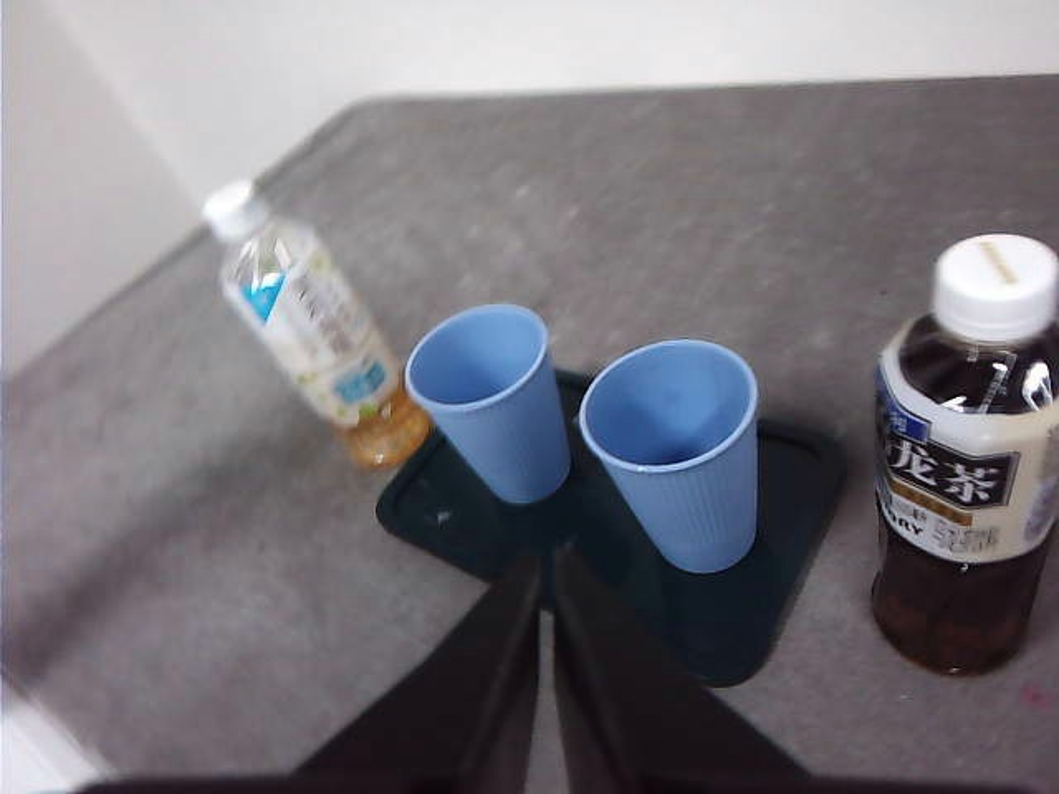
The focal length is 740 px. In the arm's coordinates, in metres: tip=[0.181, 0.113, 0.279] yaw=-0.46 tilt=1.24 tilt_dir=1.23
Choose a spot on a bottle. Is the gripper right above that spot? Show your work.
Bottle: at (282, 280)
Going straight down, the gripper lands: below the picture
Offset right in the picture ≈ -0.179 m
Offset up in the picture ≈ 0.283 m
Picture right, in the arm's axes = (cos(yaw), sin(yaw)) = (cos(-0.46), sin(-0.46)) = (0.896, -0.444)
Picture up, in the arm's axes = (-sin(yaw), cos(yaw)) = (0.444, 0.896)
Move = offset right × picture right + offset up × picture up = -0.179 × (0.896, -0.444) + 0.283 × (0.444, 0.896) = (-0.035, 0.333) m
Target = tip + move = (0.181, 0.113) + (-0.035, 0.333) = (0.146, 0.446) m
Length of the move = √((-0.035)² + 0.333²) = 0.335 m
Lined up (within 0.02 m)? 0.335 ≥ 0.02, so no
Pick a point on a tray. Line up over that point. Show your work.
Tray: at (718, 621)
Going straight down, the gripper lands: below the picture
Offset right in the picture ≈ 0.008 m
Offset up in the picture ≈ 0.135 m
Picture right, in the arm's axes = (cos(yaw), sin(yaw)) = (cos(-0.46), sin(-0.46)) = (0.896, -0.444)
Picture up, in the arm's axes = (-sin(yaw), cos(yaw)) = (0.444, 0.896)
Move = offset right × picture right + offset up × picture up = 0.008 × (0.896, -0.444) + 0.135 × (0.444, 0.896) = (0.067, 0.117) m
Target = tip + move = (0.181, 0.113) + (0.067, 0.117) = (0.248, 0.230) m
Length of the move = √(0.067² + 0.117²) = 0.135 m
Lined up before moving (within 0.02 m)? 0.135 ≥ 0.02, so no
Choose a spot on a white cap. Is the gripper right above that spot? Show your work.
White cap: at (995, 280)
Going straight down, the gripper lands: below the picture
Offset right in the picture ≈ 0.114 m
Offset up in the picture ≈ 0.105 m
Picture right, in the arm's axes = (cos(yaw), sin(yaw)) = (cos(-0.46), sin(-0.46)) = (0.896, -0.444)
Picture up, in the arm's axes = (-sin(yaw), cos(yaw)) = (0.444, 0.896)
Move = offset right × picture right + offset up × picture up = 0.114 × (0.896, -0.444) + 0.105 × (0.444, 0.896) = (0.149, 0.043) m
Target = tip + move = (0.181, 0.113) + (0.149, 0.043) = (0.330, 0.156) m
Length of the move = √(0.149² + 0.043²) = 0.155 m
Lined up (within 0.02 m)? 0.155 ≥ 0.02, so no
